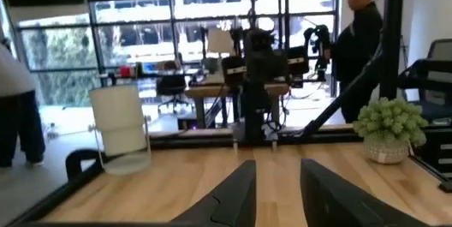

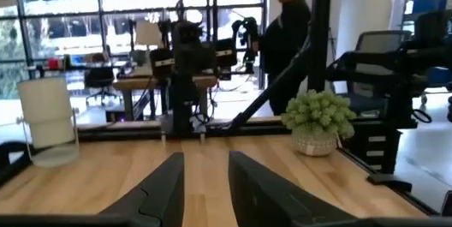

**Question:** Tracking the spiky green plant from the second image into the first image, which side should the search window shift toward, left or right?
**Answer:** right

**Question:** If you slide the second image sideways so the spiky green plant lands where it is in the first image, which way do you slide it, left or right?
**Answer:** right

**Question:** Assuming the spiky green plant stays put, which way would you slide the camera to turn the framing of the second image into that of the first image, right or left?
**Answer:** left

